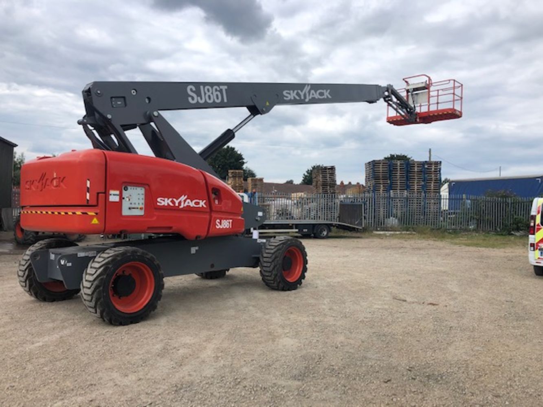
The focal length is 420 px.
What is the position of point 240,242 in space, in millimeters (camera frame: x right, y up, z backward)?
(-548, -696, -7520)

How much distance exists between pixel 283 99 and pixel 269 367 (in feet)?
20.8

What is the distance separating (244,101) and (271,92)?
0.81 meters

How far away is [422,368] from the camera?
162 inches

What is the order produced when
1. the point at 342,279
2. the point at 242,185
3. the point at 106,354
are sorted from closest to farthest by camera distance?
the point at 106,354 → the point at 342,279 → the point at 242,185

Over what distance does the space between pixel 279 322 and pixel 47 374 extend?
2.75 meters

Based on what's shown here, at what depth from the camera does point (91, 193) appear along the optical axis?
5.25 meters

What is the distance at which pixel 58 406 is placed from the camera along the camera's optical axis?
3299mm

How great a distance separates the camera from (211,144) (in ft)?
26.6

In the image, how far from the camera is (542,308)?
6535 mm

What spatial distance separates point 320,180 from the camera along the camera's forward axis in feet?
74.8

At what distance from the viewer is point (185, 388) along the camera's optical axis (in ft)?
12.0

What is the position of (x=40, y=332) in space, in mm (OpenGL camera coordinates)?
(-2766, -1546, -5074)

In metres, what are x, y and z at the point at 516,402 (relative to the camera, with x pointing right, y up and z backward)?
(2.01, -1.63, -3.47)

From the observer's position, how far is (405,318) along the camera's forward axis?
5.87 m

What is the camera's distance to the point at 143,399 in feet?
11.3

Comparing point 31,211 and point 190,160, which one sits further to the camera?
point 190,160

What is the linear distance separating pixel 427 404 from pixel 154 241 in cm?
438

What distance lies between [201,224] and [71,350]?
2.57 m

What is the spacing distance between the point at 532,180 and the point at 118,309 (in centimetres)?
2768

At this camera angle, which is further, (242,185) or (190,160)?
(242,185)

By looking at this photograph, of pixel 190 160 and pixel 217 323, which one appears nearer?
pixel 217 323

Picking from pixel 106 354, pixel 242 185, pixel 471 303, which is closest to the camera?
pixel 106 354
